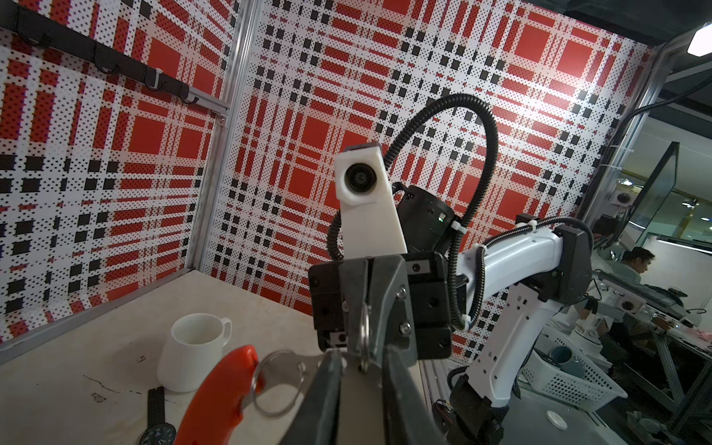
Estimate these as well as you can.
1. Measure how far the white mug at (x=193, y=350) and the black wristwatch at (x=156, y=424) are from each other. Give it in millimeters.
about 94 mm
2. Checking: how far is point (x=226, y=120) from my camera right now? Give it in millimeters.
about 703 mm
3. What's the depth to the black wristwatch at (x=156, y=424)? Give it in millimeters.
about 364 mm
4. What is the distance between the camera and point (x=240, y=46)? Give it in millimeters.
about 671 mm
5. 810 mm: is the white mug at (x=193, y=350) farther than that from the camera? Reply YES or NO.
NO
